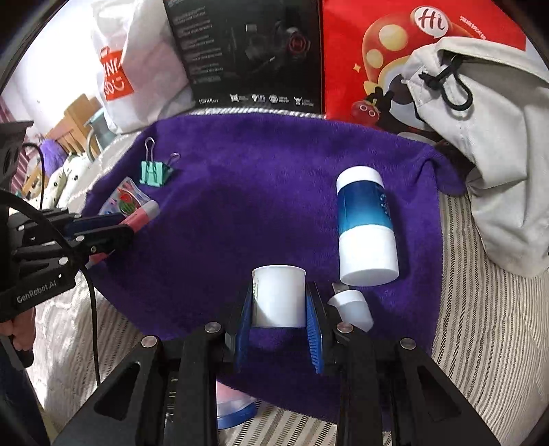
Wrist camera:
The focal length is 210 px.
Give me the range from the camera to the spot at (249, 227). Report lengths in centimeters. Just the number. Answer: 16.0
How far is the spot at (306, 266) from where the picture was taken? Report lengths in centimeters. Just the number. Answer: 14.0
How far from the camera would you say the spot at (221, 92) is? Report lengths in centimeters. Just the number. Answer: 25.5
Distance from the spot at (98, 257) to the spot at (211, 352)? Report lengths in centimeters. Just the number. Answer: 13.3
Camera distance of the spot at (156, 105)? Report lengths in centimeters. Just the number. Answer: 25.8
